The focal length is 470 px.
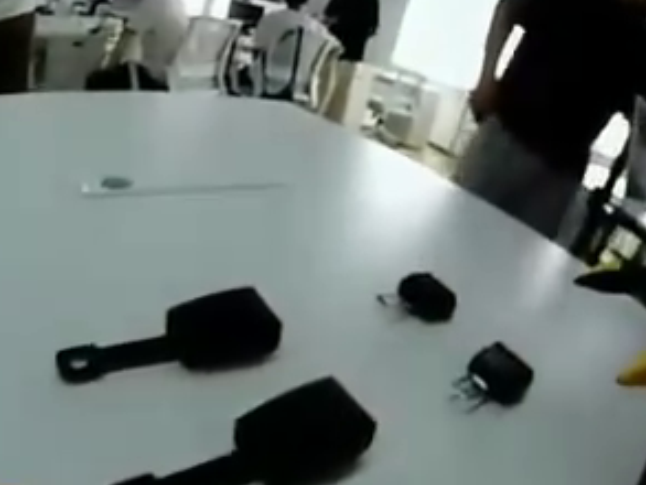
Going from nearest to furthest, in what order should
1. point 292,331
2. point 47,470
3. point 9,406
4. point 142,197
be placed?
point 47,470
point 9,406
point 292,331
point 142,197

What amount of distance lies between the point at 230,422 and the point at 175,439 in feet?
0.12

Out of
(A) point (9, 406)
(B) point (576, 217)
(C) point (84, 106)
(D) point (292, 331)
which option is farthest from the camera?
(B) point (576, 217)

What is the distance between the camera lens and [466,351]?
0.41 metres

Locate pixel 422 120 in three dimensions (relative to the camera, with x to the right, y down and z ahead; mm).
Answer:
(1042, -1282, 4703)

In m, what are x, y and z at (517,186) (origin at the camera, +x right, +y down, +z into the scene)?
(0.496, -0.149, 1.119)

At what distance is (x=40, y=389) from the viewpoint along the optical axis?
0.24 meters

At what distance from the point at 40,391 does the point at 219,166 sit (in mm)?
466

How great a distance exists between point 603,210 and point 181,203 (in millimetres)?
1015

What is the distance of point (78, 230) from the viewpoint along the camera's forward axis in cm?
41.2

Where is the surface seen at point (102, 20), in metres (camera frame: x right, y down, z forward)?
(-1.396, -1.479, 2.558)

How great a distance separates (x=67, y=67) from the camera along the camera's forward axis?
248.2cm

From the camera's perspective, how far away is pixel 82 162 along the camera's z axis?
560 mm

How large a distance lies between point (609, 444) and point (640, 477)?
4.6 cm

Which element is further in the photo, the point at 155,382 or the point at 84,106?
the point at 84,106

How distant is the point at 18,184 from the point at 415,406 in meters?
0.48

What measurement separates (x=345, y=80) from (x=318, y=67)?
0.64 meters

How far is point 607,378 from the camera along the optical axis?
437 millimetres

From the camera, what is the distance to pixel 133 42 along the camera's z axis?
7.722 ft

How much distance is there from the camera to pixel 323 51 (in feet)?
10.25

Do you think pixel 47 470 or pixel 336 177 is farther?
pixel 336 177

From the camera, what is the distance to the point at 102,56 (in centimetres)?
255.4

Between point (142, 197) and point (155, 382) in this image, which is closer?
point (155, 382)
